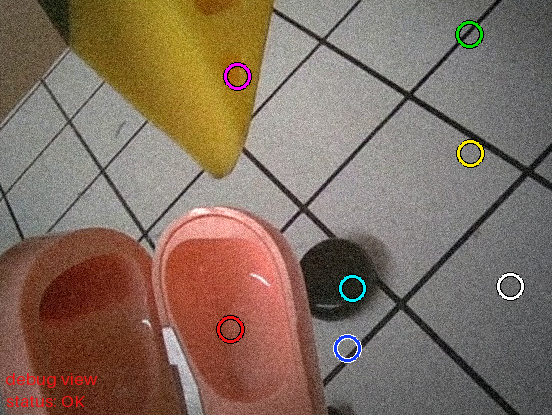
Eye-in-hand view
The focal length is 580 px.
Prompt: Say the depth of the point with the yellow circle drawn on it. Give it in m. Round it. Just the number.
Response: 0.33

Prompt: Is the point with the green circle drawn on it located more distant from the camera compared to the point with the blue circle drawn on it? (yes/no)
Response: Yes.

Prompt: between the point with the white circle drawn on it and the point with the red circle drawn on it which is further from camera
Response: point with the white circle drawn on it

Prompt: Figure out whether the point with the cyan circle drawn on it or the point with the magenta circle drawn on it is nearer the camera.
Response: point with the magenta circle drawn on it

